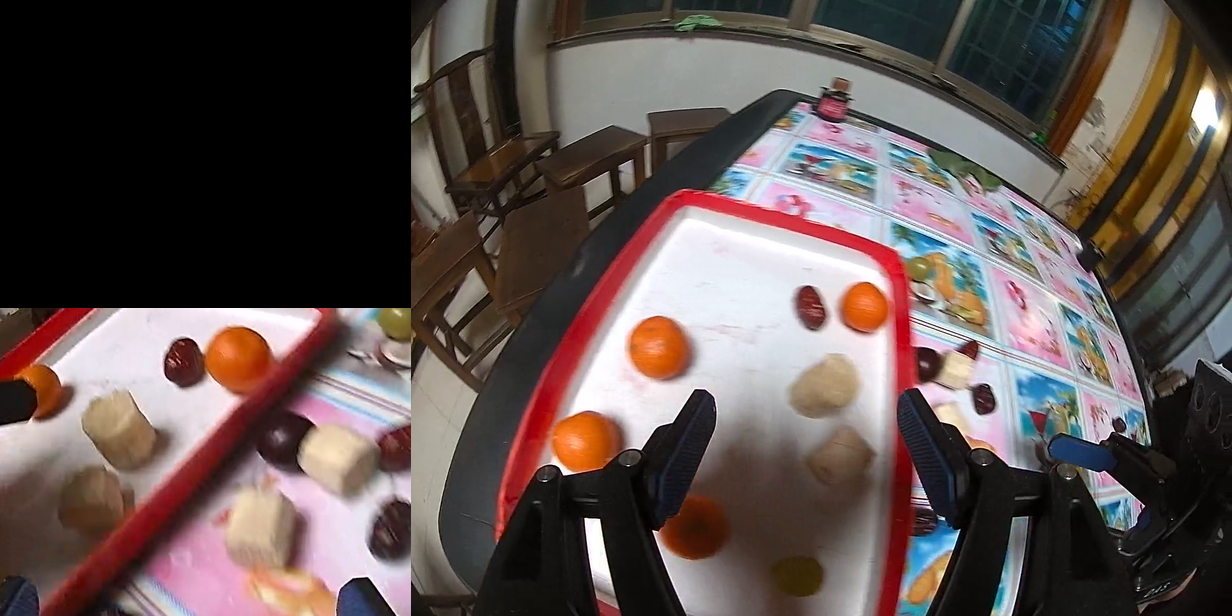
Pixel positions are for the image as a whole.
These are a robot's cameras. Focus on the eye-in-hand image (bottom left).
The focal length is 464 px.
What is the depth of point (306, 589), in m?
0.177
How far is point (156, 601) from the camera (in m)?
0.196
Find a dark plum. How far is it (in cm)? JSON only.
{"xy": [284, 440], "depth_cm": 20.5}
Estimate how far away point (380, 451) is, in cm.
18.8
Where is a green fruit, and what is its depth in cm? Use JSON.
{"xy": [398, 317], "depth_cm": 23.6}
